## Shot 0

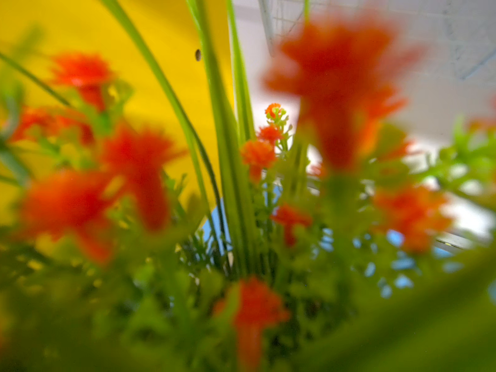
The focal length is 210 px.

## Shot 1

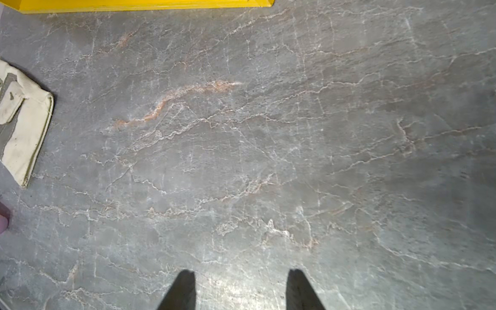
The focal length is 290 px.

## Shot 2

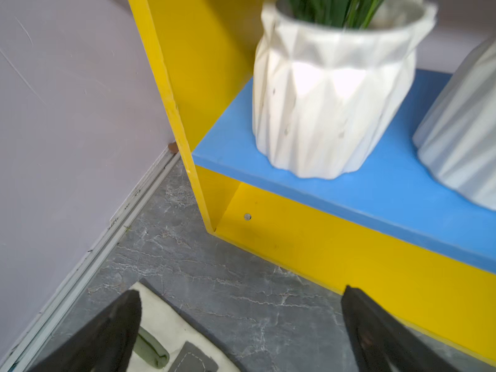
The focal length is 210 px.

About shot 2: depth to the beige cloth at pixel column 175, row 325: 21.1 cm.
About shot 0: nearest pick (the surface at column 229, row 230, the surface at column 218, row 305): The surface at column 218, row 305.
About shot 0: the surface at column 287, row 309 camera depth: 7.8 cm.
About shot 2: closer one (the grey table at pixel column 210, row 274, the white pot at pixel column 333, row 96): The white pot.
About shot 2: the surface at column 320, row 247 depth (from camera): 25.7 cm.
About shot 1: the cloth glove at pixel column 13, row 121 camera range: 42.8 cm.
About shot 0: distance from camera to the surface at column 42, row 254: 6.6 cm.
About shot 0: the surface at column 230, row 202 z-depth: 9.4 cm.
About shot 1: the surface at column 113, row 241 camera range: 30.0 cm.
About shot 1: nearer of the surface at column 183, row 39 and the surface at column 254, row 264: The surface at column 254, row 264.
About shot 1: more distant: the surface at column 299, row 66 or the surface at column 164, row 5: The surface at column 164, row 5.
